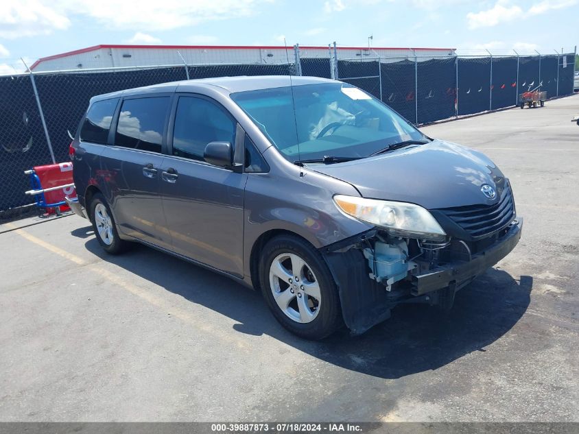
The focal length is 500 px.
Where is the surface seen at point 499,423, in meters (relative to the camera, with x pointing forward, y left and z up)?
(2.66, -1.12, -1.10)

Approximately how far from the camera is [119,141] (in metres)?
5.45

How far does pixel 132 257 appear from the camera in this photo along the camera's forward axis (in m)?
6.03

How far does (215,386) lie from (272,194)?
4.52 ft

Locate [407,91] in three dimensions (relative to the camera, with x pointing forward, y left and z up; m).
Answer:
(18.15, -4.28, 4.57)

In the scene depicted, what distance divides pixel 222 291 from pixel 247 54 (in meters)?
20.4

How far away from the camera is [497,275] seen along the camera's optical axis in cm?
453

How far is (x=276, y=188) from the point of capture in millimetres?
3645

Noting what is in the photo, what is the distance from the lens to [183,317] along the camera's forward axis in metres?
4.31

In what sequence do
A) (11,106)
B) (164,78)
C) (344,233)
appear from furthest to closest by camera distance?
(164,78)
(11,106)
(344,233)

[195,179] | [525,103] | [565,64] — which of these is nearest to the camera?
[195,179]

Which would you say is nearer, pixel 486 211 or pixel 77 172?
pixel 486 211

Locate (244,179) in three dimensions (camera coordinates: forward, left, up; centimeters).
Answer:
(389, 35, 29)

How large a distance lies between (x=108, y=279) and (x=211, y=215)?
1889 mm

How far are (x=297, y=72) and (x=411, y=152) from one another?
857cm

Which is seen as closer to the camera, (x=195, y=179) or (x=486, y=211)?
(x=486, y=211)

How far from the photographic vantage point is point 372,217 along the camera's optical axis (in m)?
3.23

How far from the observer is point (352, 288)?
326 cm

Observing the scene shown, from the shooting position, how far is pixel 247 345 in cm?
375

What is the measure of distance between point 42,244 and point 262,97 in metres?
4.54

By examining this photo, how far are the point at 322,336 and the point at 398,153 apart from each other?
1568 millimetres

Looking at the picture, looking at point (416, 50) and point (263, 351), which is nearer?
point (263, 351)

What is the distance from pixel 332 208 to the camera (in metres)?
3.30
